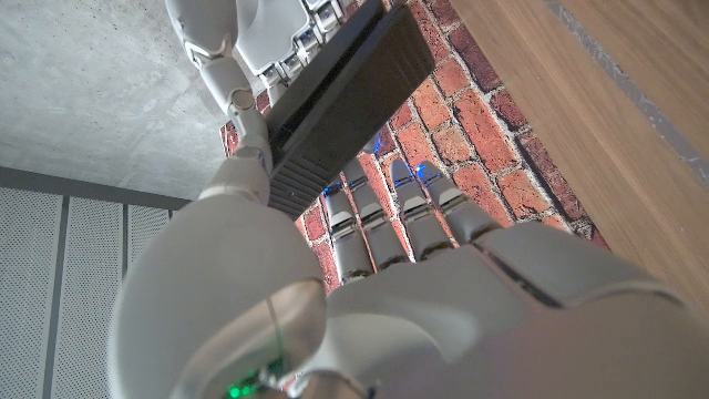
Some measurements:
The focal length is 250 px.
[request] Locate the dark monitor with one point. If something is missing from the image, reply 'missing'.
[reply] missing
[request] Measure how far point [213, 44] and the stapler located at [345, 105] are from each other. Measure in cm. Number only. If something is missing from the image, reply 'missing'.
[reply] 8.8
